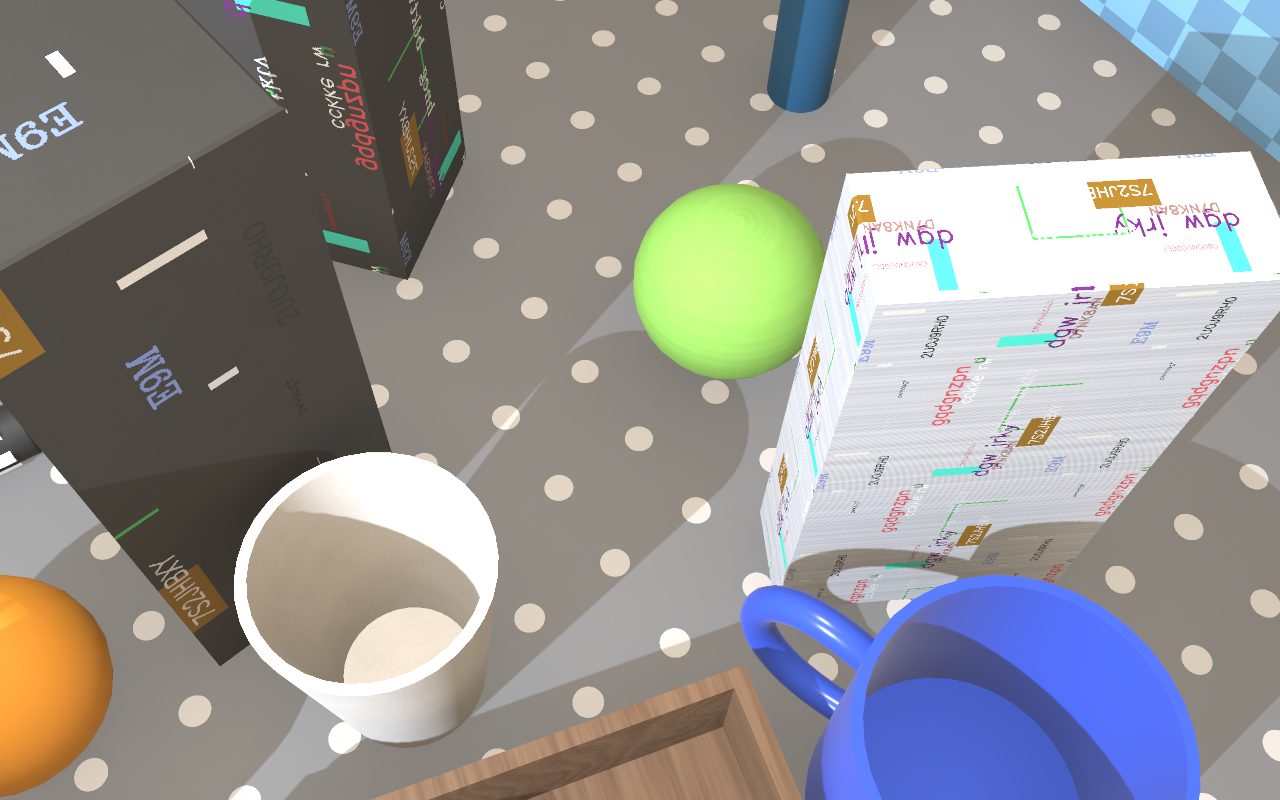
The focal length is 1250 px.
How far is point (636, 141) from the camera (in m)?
0.501
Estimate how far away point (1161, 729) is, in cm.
31.5
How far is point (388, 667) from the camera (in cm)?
38.5
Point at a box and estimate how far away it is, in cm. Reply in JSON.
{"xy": [1007, 362], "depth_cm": 27.8}
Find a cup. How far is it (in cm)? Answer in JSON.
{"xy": [374, 593], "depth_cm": 38.2}
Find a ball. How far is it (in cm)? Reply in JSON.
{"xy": [728, 280], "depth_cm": 39.3}
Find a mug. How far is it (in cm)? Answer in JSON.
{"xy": [983, 697], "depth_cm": 38.5}
